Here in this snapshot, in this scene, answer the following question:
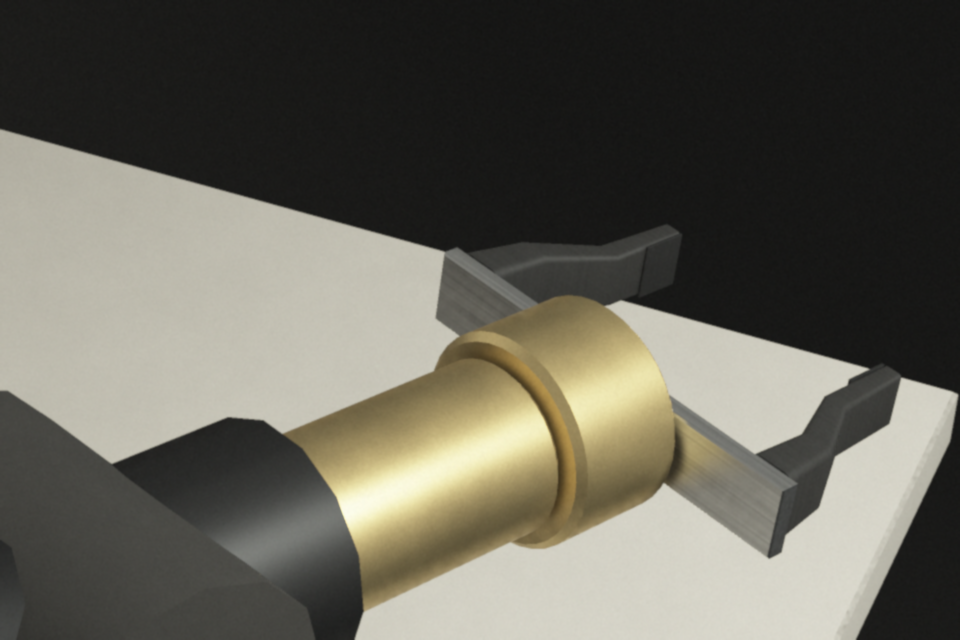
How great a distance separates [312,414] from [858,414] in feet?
1.289

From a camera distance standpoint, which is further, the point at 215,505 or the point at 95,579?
the point at 215,505

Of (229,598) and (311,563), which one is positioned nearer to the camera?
(229,598)

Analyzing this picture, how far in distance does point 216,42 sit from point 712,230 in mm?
557

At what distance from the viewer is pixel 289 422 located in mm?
1118

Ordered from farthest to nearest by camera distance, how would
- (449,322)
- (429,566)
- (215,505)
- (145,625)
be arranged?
(449,322), (429,566), (215,505), (145,625)

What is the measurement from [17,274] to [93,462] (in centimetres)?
55.6

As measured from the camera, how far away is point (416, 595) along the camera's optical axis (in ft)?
3.397

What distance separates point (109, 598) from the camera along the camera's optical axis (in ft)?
1.979

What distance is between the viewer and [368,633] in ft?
3.337

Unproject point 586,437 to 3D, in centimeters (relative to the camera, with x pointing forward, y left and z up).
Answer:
(72.2, -2.8, -3.1)

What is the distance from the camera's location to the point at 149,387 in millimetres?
1133

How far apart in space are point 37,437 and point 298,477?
0.208ft

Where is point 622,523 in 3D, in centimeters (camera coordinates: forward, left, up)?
(107.5, -5.5, -7.9)

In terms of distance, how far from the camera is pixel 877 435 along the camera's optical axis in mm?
1127

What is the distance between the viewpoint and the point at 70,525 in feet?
2.043

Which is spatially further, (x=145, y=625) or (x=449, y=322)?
(x=449, y=322)

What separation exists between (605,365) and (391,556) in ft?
0.277

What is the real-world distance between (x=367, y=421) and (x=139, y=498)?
0.081 meters

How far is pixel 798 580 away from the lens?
3.450 feet

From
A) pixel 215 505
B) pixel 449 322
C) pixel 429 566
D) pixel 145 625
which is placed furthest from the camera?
pixel 449 322

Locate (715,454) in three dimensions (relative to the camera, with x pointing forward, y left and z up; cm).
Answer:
(73.8, -6.3, -3.6)

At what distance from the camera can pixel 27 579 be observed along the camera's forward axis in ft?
2.005
